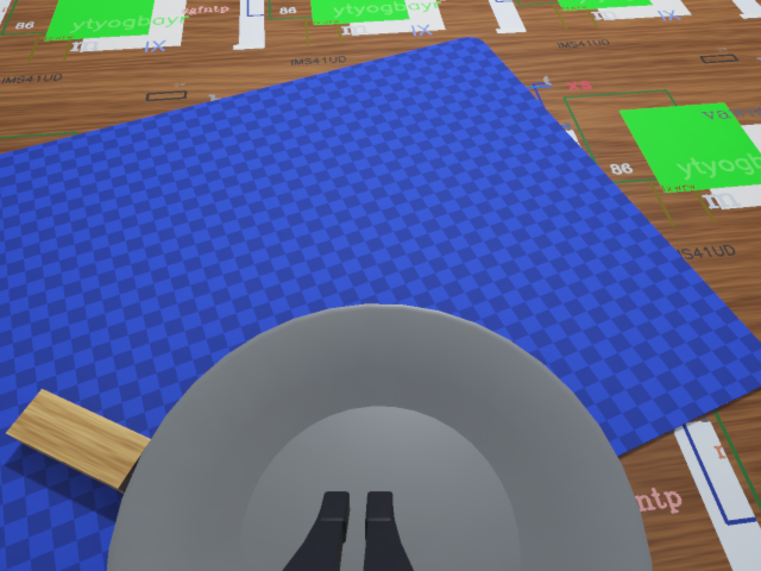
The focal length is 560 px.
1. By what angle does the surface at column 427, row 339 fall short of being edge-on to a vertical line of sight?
approx. 61 deg
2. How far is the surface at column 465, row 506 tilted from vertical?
approx. 90 deg
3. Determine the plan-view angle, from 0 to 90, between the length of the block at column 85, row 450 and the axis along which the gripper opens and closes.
approx. 23 deg
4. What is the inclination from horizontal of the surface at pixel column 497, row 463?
approx. 23 deg
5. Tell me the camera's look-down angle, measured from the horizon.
approx. 56 deg
